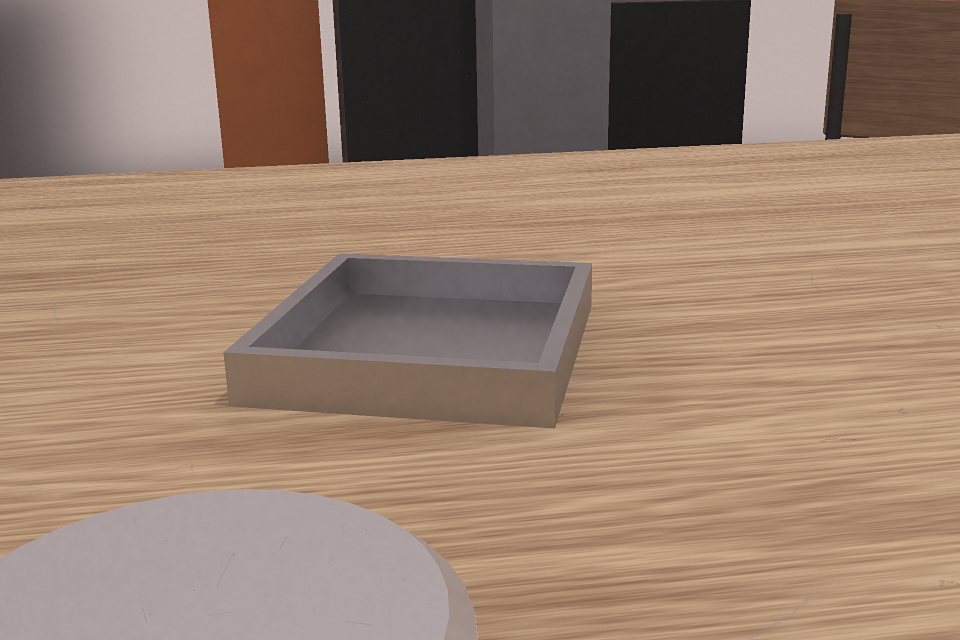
Is the point at column 526, row 335 nearer to the point the photo was taken from than the point at column 913, row 508? Reply YES or NO. NO
Compare the depth of the tray @ column 424, row 325 and the point at column 761, row 218. Which is farther? The point at column 761, row 218
Estimate the true distance between the tray @ column 424, row 325 and the point at column 913, row 508. Measure in cm. Roughly 17.5 centimeters
